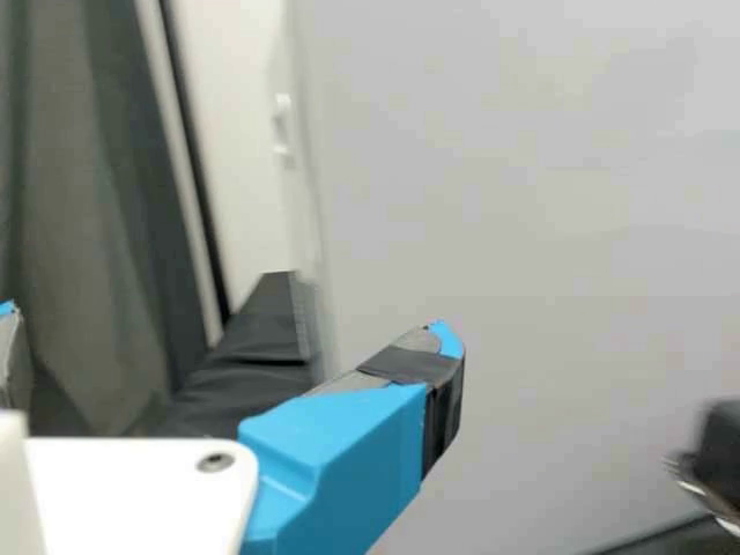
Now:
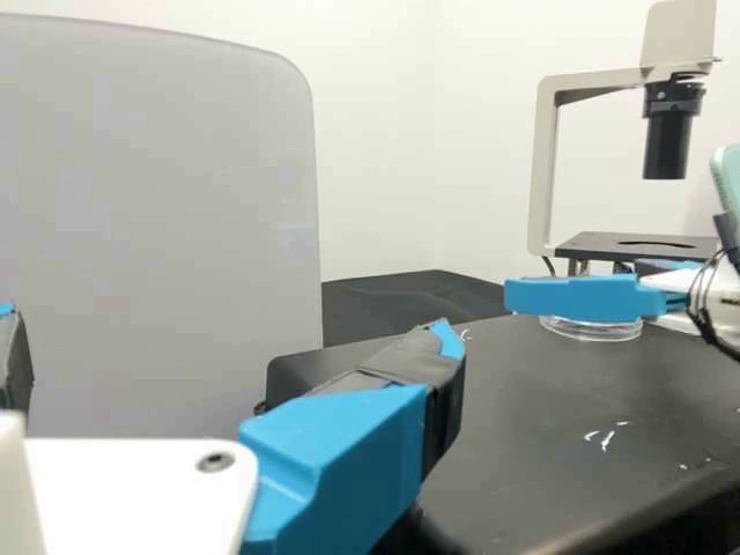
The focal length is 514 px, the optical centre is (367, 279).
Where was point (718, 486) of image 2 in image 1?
out of view
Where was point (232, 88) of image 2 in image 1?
out of view
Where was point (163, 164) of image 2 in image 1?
[594, 113]
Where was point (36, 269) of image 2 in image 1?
[425, 271]
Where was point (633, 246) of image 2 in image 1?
out of view
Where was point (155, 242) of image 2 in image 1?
[566, 230]
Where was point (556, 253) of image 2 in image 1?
out of view
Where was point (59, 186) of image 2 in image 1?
[461, 157]
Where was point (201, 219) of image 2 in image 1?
[632, 193]
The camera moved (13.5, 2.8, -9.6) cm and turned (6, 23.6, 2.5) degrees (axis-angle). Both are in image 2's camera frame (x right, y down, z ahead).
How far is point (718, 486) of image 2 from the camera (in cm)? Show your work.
Match in image 1: out of view, so can't triangulate
Depth by eye ≈ 23.9 cm
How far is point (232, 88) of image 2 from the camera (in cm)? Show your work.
Match in image 1: out of view, so can't triangulate
Depth by eye ≈ 37.2 cm
